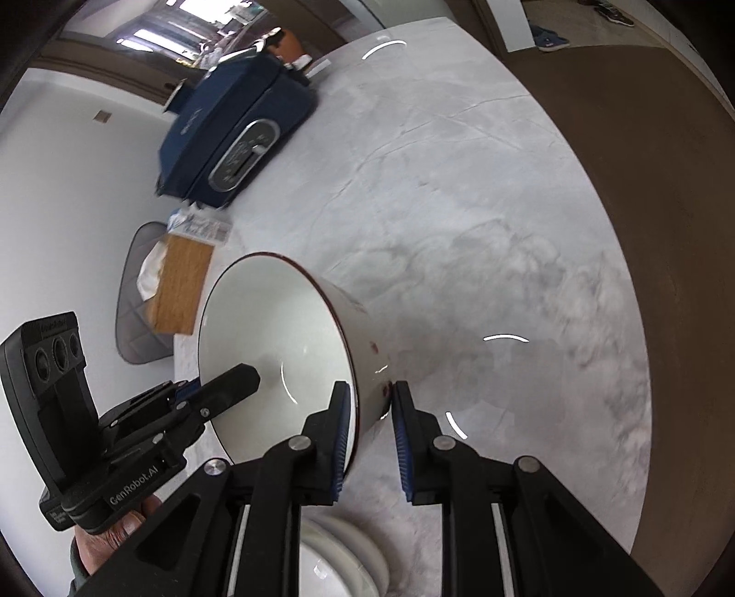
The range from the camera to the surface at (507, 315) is 196 millimeters.
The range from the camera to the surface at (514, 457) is 170 millimeters.
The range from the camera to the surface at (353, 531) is 232 millimeters.
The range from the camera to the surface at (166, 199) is 1012 millimeters.
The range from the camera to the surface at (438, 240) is 236 millimeters.
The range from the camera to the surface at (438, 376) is 226 millimeters.
